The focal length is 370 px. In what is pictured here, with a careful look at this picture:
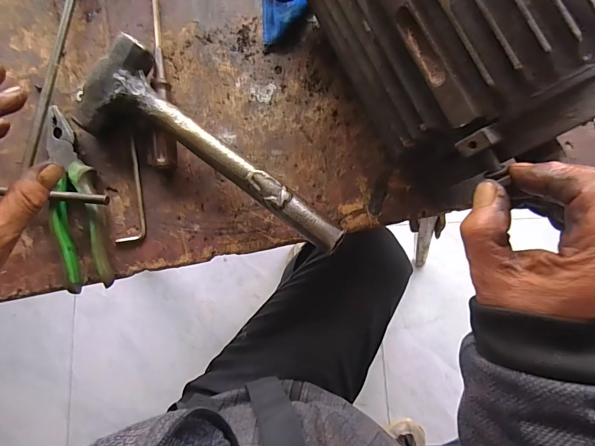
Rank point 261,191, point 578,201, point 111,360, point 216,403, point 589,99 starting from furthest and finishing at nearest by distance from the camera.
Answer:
point 111,360 > point 216,403 > point 261,191 > point 589,99 > point 578,201

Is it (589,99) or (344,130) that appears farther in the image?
(344,130)

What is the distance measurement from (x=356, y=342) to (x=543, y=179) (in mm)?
294

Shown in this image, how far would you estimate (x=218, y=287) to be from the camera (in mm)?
971

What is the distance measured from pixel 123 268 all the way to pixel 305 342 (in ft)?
0.701

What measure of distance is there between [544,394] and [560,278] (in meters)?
0.066

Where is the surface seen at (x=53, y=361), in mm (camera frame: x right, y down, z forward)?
(-698, 397, 1018)

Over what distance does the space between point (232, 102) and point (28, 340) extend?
3.246 feet

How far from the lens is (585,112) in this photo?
22.6 centimetres

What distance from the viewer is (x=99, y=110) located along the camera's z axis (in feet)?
1.174

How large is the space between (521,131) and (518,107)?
15 mm

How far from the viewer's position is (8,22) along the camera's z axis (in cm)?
40.6

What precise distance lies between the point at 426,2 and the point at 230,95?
8.83 inches

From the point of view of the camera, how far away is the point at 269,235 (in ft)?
1.262

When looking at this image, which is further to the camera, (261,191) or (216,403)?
(216,403)

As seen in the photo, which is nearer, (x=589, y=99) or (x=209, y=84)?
(x=589, y=99)

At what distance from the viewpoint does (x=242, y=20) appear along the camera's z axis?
419 mm

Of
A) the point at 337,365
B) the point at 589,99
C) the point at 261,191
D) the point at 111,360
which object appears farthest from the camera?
the point at 111,360

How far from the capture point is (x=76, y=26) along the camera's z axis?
409 millimetres

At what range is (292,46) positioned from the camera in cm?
41.2

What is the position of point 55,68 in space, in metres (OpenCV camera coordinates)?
(-0.265, -0.169, 0.390)

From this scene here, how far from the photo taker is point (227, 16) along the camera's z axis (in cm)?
41.8

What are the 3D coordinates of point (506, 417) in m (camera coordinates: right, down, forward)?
(0.127, 0.118, 0.233)
